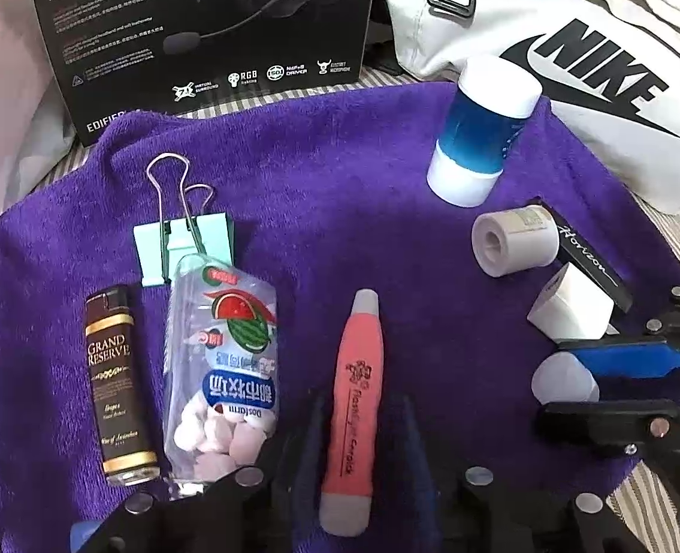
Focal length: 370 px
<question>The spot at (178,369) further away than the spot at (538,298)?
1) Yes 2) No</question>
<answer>2)</answer>
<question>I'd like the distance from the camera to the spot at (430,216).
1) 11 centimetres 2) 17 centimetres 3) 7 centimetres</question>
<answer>2)</answer>
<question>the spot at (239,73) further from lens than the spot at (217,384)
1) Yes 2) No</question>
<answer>1)</answer>
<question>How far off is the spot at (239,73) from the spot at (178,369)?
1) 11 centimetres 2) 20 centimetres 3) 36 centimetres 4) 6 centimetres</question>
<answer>2)</answer>
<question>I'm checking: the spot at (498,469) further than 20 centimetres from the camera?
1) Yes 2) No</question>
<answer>2)</answer>
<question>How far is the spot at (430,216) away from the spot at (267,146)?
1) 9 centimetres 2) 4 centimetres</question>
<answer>1)</answer>
